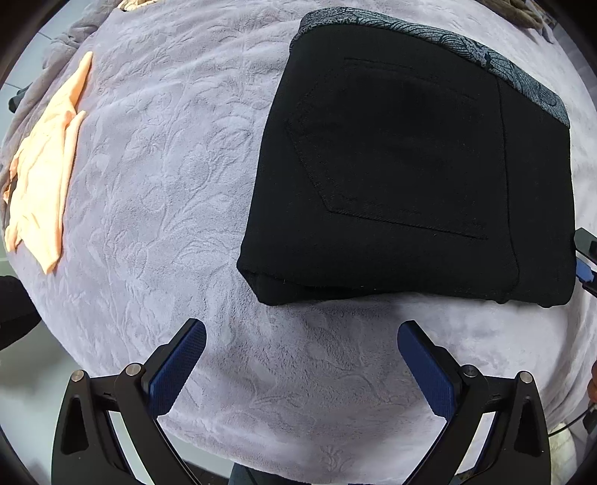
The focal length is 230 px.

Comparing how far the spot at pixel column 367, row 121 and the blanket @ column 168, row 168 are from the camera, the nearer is the spot at pixel column 367, row 121.
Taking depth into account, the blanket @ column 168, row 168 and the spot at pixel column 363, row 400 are 24.6 cm apart.
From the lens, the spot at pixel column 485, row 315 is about 12.9 cm away.
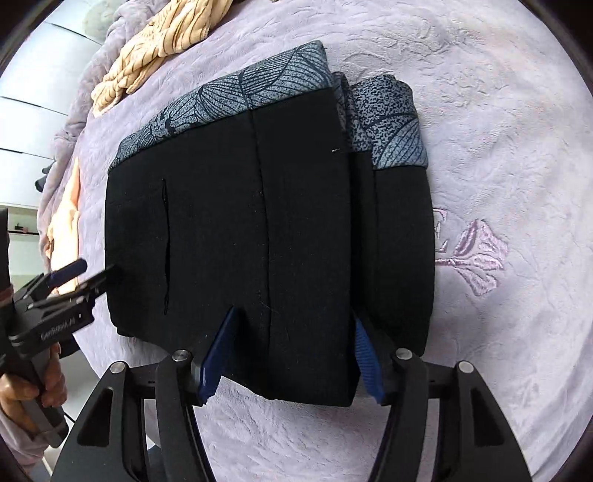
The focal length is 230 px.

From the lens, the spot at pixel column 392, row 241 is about 9.9 cm away.
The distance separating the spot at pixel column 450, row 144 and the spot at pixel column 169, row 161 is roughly 19.7 cm.
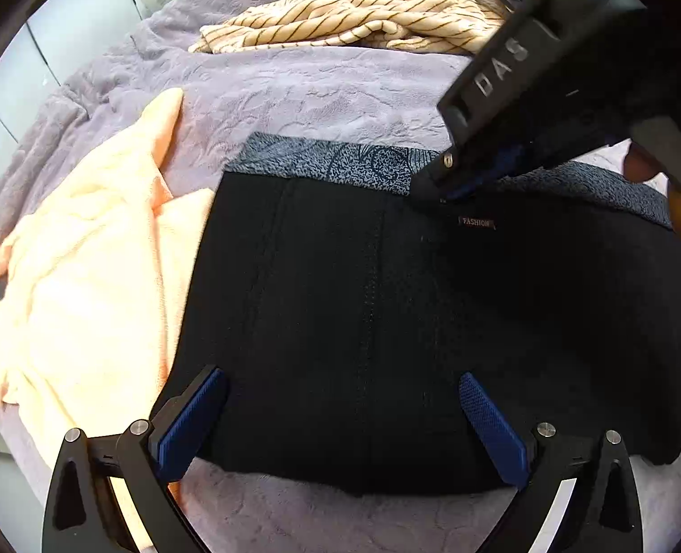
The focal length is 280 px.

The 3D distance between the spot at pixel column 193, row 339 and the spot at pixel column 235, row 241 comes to 5.4 cm.
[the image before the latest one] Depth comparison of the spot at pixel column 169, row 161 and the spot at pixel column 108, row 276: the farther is the spot at pixel column 108, row 276.
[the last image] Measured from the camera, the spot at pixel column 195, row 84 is 22.2 cm away.
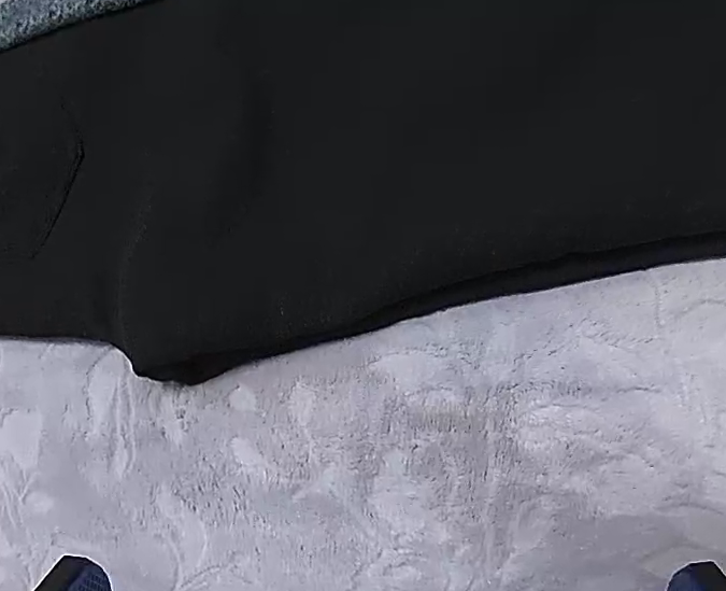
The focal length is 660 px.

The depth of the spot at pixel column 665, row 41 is 23.6 cm.
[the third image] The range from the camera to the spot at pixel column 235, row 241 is 13.3 cm.
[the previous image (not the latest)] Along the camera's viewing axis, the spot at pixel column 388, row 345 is 11.1 cm out.
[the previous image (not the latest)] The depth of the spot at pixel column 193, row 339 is 11.9 cm.
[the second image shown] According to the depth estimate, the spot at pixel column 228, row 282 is 12.1 cm from the camera.
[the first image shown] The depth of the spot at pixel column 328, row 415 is 14.5 cm.
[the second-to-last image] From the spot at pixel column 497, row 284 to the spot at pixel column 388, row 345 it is 5.9 cm.
